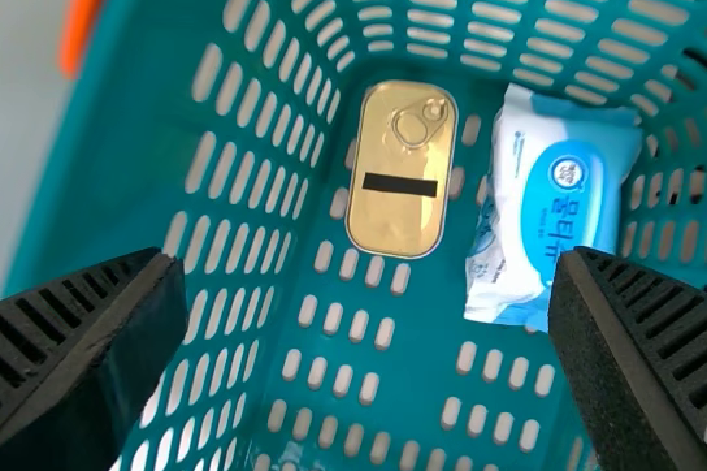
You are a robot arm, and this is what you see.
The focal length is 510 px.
Operator: Tell me the actual length of the gold tin seen at (400, 168). Give it in metres. A rough figure will do. Digits only.
Robot: 0.10
Operator: Width of the gold tin seen at (400, 168) please. Give it in metres. A rough figure will do. Digits only.
Robot: 0.06
Operator: Between the basket seen at (118, 134) and the gold tin seen at (400, 168), what's the distance, in metres? A rough figure will do. Digits only.
Robot: 0.17
Operator: What distance is the basket seen at (118, 134) from the camera at, in metres? A rough figure will do. Digits only.
Robot: 0.15
Operator: What distance is the gold tin seen at (400, 168) from the camera at, in metres? A rough figure will do. Digits only.
Robot: 0.29
Operator: What distance is the packet seen at (552, 206) from the camera at, in metres? A rough figure will do. Digits only.
Robot: 0.28
